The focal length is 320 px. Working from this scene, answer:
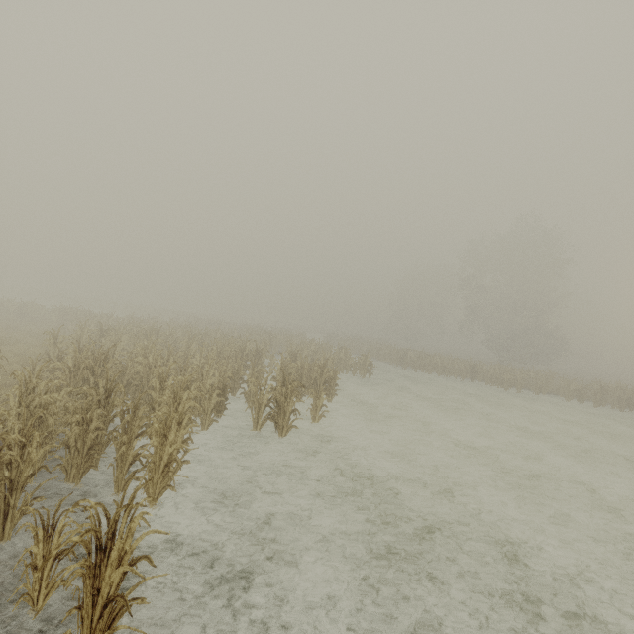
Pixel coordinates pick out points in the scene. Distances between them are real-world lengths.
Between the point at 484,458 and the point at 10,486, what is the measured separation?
11.6m

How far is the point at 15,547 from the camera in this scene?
168 inches

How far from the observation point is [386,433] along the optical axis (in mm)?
11328

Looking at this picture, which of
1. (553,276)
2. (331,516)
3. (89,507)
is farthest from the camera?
(553,276)

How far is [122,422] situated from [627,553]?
1017 cm

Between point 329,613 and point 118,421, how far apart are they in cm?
743

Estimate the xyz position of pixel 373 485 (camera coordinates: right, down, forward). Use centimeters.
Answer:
(135, 402, 754)

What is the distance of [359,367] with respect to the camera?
2230cm

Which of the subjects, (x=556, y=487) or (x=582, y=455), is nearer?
(x=556, y=487)

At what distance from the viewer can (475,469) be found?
9.39 metres

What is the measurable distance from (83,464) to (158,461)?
162 cm

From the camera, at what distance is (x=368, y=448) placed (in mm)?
9742

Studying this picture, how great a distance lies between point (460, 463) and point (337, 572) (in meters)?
6.39

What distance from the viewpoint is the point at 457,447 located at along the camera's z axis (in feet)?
36.1

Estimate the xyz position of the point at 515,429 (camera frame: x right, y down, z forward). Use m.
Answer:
(8.88, 5.03, 14.18)

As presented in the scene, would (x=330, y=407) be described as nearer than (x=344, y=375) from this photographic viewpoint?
Yes

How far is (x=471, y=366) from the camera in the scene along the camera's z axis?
26375mm

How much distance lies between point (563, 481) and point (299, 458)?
7858 mm

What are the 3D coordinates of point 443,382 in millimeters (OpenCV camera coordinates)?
(9706, 5062, 24359)

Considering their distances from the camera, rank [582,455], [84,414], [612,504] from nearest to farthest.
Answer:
[84,414], [612,504], [582,455]

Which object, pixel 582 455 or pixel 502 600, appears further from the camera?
pixel 582 455

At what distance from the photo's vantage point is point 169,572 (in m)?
4.30
